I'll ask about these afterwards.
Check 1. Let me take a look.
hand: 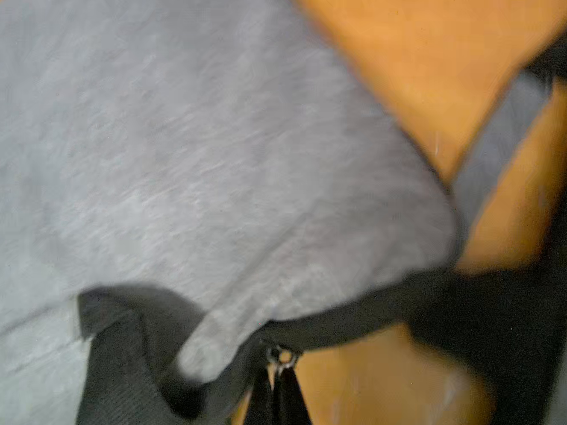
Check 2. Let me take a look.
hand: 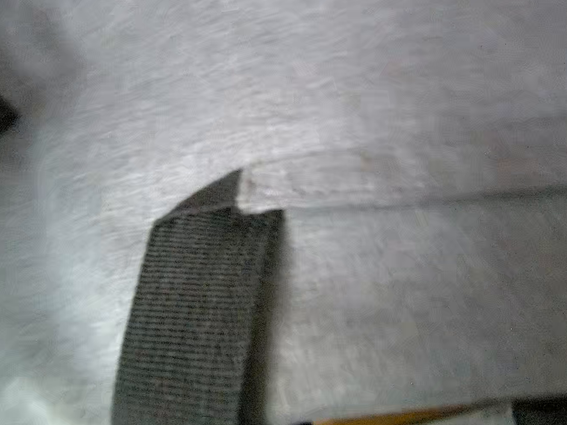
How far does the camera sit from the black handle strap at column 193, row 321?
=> 6.8cm.
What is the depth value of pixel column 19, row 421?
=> 7.8cm.
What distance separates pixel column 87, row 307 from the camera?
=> 8.1cm.
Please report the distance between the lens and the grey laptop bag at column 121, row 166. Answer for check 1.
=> 12.7cm.
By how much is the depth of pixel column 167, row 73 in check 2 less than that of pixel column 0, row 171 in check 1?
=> 4.5cm.
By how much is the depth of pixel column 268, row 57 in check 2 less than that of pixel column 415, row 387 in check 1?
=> 3.8cm.
